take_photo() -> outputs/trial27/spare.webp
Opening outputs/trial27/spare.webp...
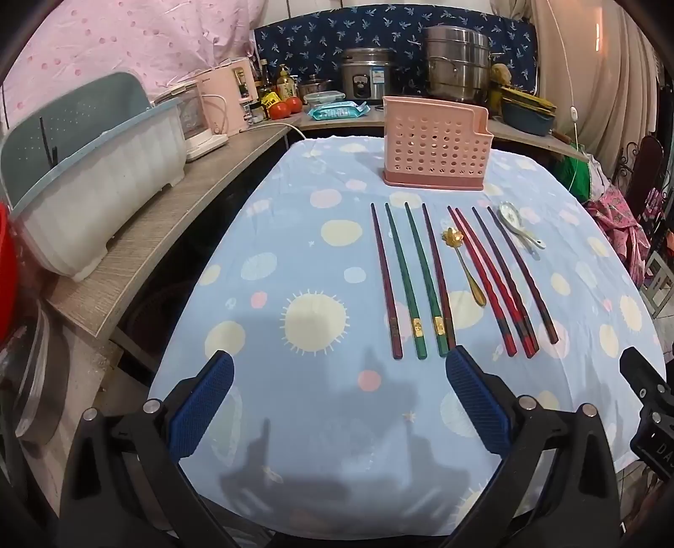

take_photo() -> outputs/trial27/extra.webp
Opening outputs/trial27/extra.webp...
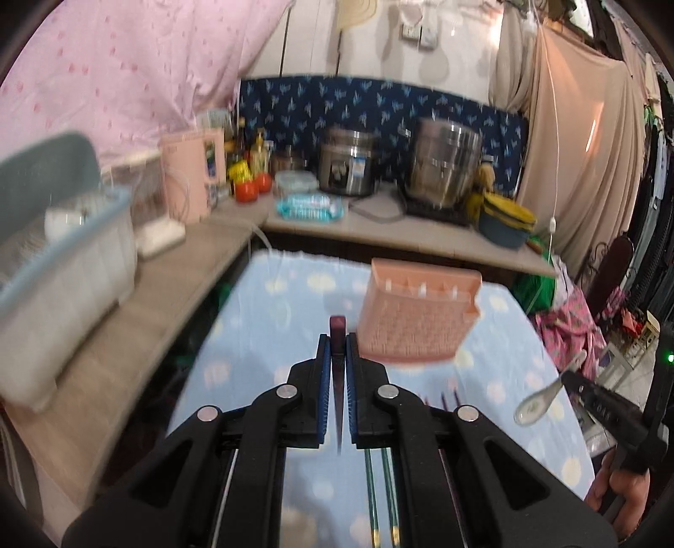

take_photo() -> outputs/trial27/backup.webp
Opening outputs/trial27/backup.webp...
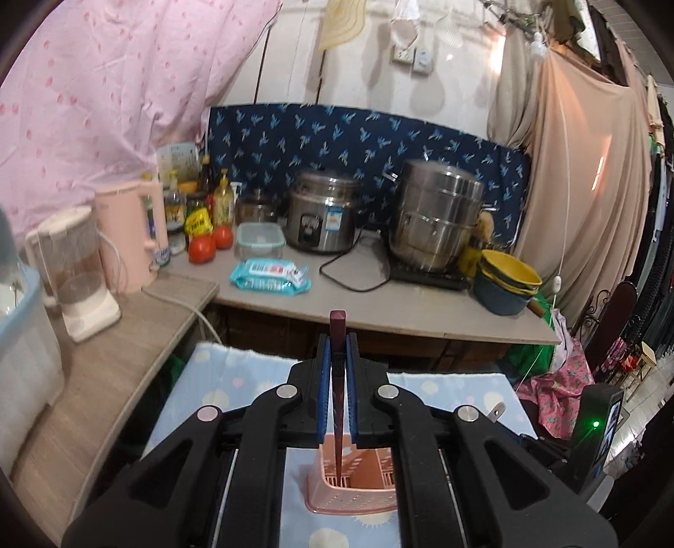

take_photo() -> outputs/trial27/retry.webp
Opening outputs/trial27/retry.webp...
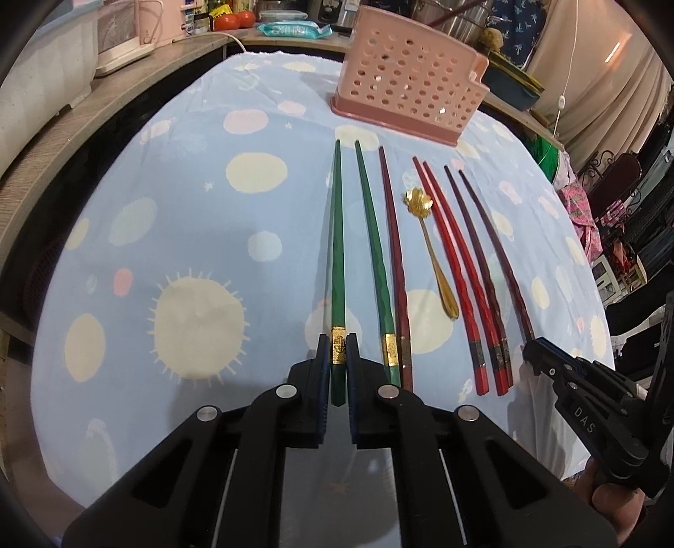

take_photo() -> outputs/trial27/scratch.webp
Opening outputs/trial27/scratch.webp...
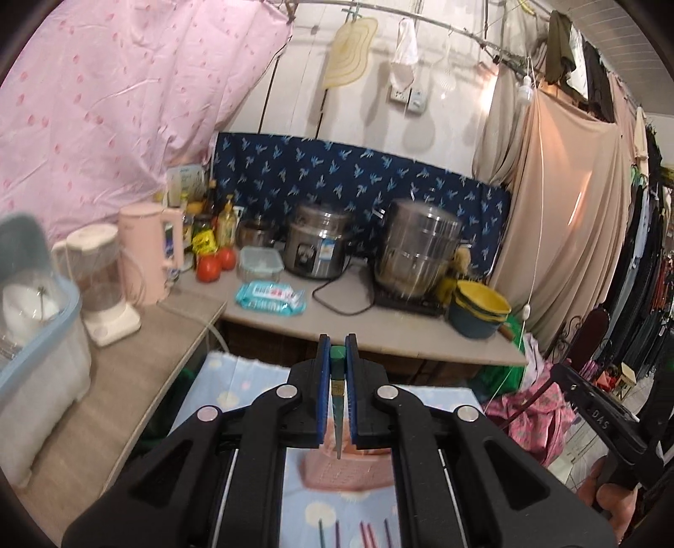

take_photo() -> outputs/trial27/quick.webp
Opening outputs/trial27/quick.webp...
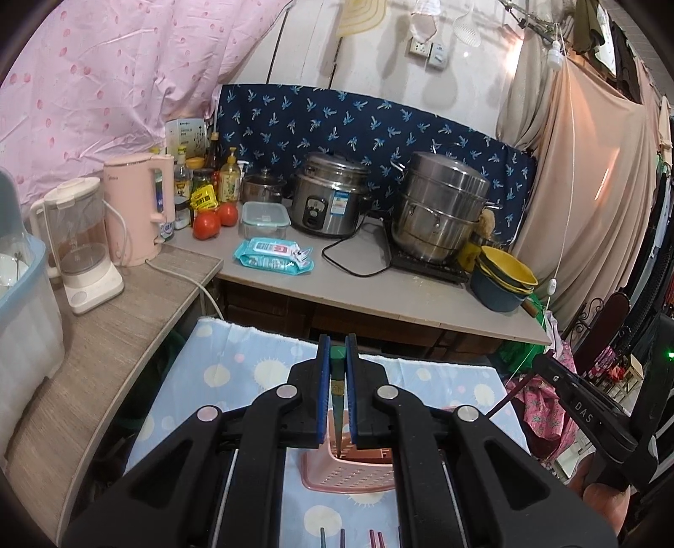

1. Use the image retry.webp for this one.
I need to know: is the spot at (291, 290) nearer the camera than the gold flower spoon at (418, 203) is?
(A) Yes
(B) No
(A) Yes
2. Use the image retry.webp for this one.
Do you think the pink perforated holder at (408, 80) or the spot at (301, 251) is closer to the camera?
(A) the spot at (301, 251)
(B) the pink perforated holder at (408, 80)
(A) the spot at (301, 251)
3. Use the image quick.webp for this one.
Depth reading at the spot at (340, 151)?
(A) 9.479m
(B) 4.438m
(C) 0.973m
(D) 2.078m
(C) 0.973m
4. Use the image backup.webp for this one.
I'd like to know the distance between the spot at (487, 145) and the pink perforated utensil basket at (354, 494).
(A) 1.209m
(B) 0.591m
(A) 1.209m
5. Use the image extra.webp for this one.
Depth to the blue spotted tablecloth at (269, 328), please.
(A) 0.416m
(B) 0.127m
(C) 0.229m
(A) 0.416m
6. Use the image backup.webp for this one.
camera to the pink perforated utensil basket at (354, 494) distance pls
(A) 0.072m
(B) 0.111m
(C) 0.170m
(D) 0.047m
(C) 0.170m
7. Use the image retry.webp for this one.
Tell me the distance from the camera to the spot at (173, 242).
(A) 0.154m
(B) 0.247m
(A) 0.154m
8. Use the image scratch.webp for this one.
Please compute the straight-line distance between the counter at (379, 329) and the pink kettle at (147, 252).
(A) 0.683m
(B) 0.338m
(A) 0.683m
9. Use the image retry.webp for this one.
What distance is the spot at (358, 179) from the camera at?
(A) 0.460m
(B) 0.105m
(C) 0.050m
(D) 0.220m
(D) 0.220m
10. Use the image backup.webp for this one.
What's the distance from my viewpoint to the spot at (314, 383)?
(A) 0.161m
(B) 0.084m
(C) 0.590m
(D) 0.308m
(B) 0.084m
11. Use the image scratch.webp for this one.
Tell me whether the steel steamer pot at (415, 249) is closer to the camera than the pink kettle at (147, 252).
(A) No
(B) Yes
(A) No
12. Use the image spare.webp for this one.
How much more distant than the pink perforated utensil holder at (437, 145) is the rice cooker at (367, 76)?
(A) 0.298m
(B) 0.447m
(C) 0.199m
(B) 0.447m
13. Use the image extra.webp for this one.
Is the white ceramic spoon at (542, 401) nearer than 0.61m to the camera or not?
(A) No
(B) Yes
(B) Yes
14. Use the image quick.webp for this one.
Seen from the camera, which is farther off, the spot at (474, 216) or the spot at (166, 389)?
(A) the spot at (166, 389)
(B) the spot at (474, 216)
(B) the spot at (474, 216)
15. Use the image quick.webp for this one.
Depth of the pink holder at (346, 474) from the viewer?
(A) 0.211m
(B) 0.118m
(A) 0.211m
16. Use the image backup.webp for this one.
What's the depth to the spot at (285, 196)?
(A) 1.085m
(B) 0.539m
(A) 1.085m
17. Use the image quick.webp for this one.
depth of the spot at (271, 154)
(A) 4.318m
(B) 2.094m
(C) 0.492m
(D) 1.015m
(D) 1.015m
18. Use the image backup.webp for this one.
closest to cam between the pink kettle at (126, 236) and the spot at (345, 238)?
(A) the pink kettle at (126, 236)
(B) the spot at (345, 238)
(A) the pink kettle at (126, 236)
